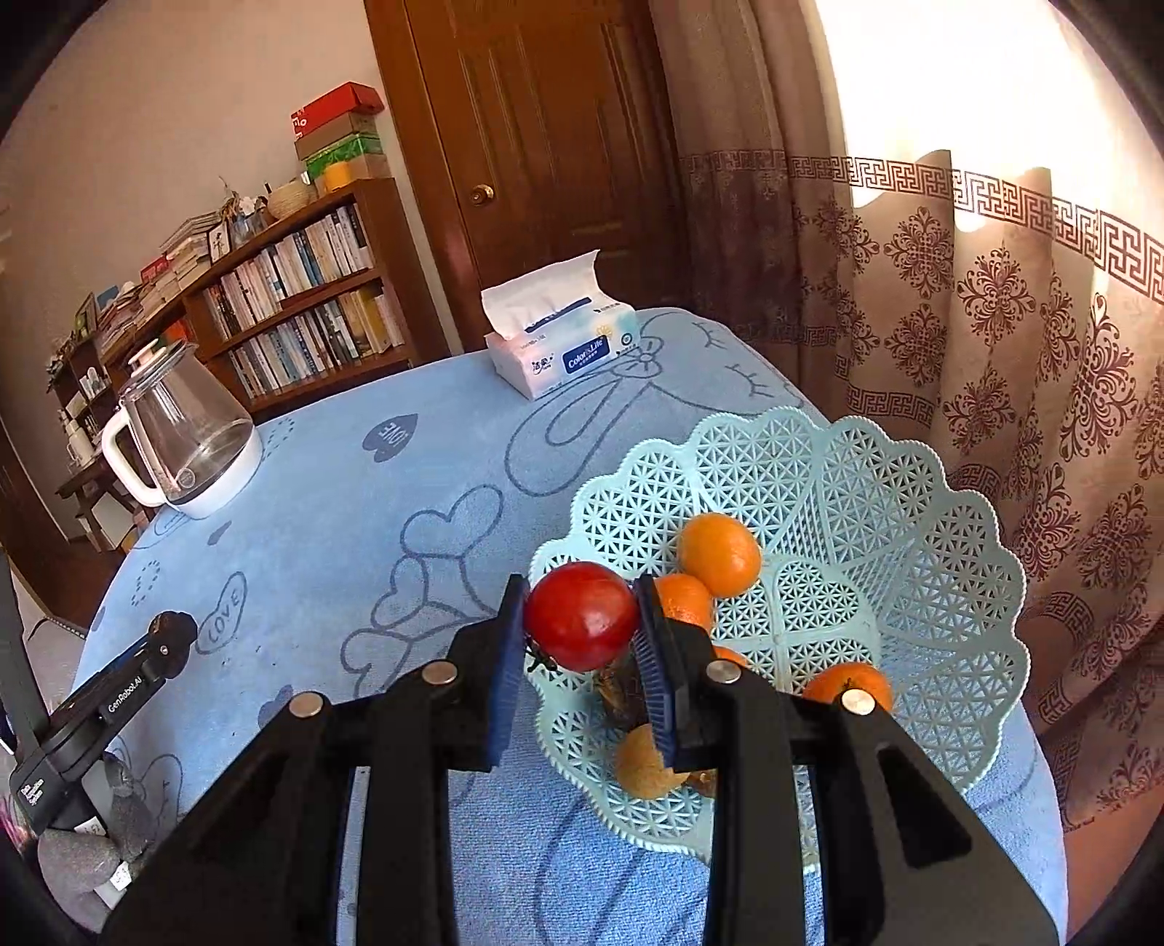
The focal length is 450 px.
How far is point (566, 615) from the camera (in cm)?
10.5
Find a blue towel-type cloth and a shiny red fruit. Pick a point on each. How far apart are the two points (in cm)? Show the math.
Blue towel-type cloth: at (379, 525), depth ≈ 30.9 cm
Shiny red fruit: at (580, 615), depth ≈ 10.4 cm
Offset across the image ≈ 14.8 cm
Depth offset = 30.9 - 10.4 = 20.5 cm
Straight-line distance = √(offset across the image² + depth offset²) = √(14.8² + 20.5²) = 25.3 cm
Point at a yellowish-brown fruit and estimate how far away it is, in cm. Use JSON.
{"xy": [644, 765], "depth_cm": 11.8}
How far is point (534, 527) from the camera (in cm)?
27.7
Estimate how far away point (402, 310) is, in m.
1.132
